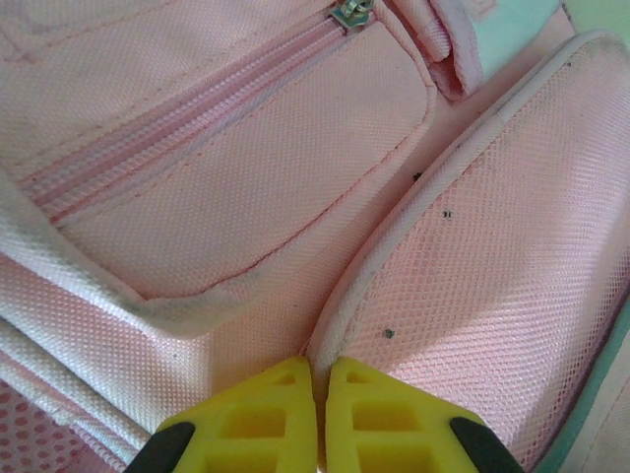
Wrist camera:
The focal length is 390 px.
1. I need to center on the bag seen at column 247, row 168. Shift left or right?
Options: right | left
left
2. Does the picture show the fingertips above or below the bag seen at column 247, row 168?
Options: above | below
below
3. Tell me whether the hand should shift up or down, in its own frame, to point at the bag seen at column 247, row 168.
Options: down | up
up
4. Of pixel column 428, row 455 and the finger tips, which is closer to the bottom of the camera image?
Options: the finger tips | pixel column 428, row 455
pixel column 428, row 455
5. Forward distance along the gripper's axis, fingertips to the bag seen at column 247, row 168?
20 millimeters
